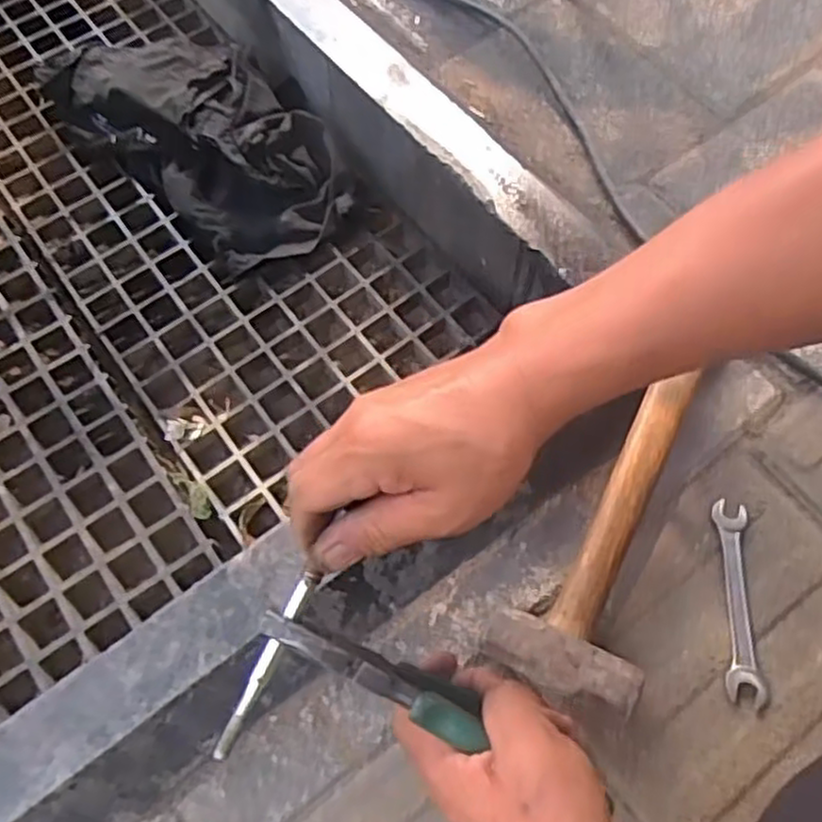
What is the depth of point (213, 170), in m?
0.752
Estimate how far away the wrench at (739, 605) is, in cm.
55.0
